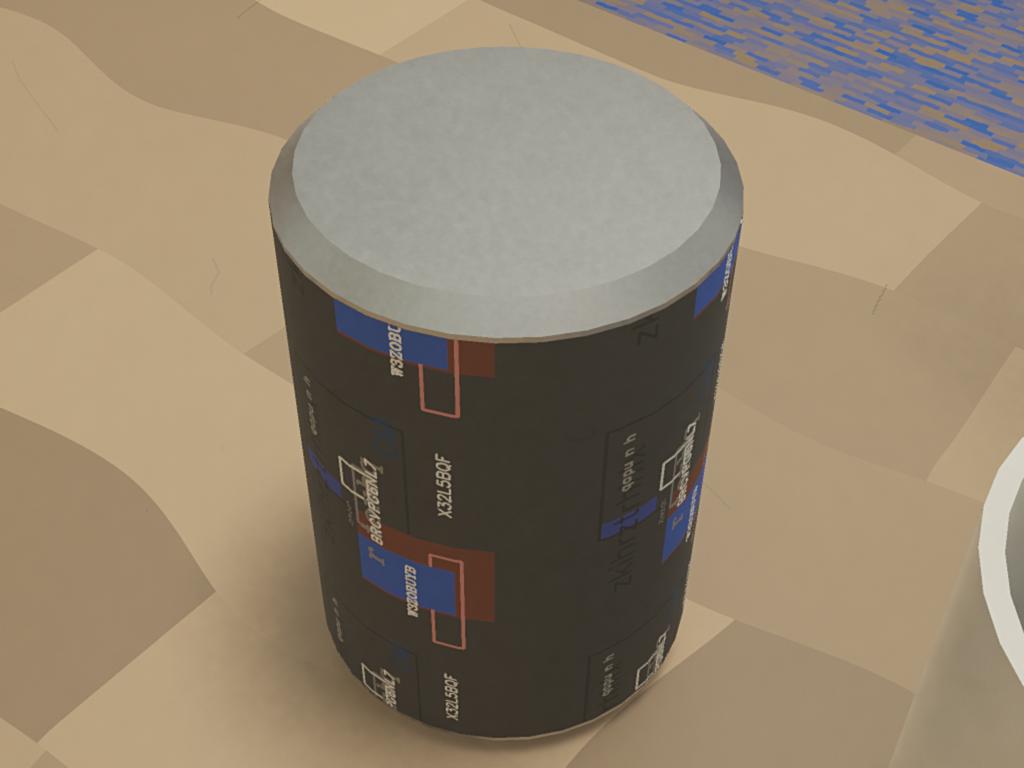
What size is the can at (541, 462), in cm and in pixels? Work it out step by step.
True size ≈ 12.5 cm
Edges: (485, 47), (578, 726)
Size in the image = √((578 - 485)² + (726 - 47)²) = 685 px
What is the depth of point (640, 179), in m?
0.215
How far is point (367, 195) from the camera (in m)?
0.212
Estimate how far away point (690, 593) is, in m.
0.296
